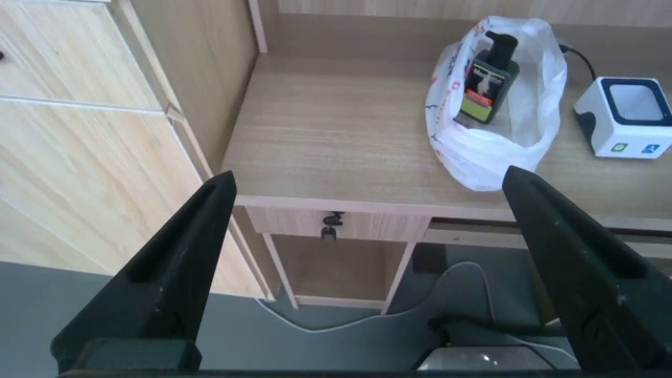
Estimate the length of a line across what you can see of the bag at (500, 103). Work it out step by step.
Actual size ≈ 18.9 cm
Endpoints: (429, 93), (559, 112)
Size in pixels = √((559 - 429)² + (112 - 93)²) = 131 px
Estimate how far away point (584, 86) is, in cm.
62.0
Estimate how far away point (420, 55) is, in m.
0.669
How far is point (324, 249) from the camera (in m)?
1.078
